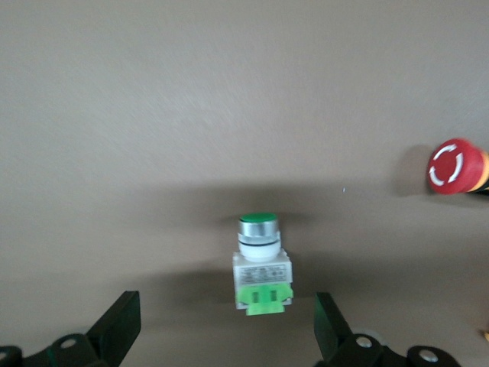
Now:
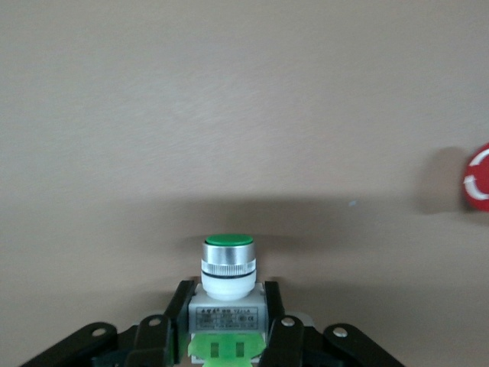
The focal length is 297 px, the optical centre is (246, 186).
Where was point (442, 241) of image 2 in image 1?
[411, 216]
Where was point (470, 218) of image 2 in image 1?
[432, 198]
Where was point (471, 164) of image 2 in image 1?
[434, 158]
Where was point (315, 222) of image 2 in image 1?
[317, 203]
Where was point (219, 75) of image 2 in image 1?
[243, 91]
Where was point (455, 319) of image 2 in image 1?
[420, 274]
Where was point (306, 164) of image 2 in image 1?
[311, 160]
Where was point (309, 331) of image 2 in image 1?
on the gripper
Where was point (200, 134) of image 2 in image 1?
[229, 137]
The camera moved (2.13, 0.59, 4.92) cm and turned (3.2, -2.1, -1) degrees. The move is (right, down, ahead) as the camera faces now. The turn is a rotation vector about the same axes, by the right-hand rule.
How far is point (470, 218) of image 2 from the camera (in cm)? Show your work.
In image 1: (432, 198)
Lens distortion: small
With the camera's turn undone = (432, 198) rotated by (-3.2, 2.1, 1) degrees = (448, 219)
Disparity in x = 448 − 470 = -22 px
Pixels from centre = 448 − 246 = 202 px
Depth = (focal length × move right − pixels from centre × move ahead) ÷ disparity = (297 × 2.13 − 202 × 4.92) ÷ (-22) = (632.61 − 993.84) ÷ (-22) = -361.23 ÷ (-22) = 16.4 cm
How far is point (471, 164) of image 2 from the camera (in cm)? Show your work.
In image 1: (434, 158)
Lens distortion: small
With the camera's turn undone = (434, 158) rotated by (-3.2, 2.1, 1) degrees = (449, 178)
Disparity in x = 449 − 471 = -22 px
Pixels from centre = 449 − 246 = 203 px
Depth = (focal length × move right − pixels from centre × move ahead) ÷ disparity = (297 × 2.13 − 203 × 4.92) ÷ (-22) = (632.61 − 998.76) ÷ (-22) = -366.15 ÷ (-22) = 16.6 cm
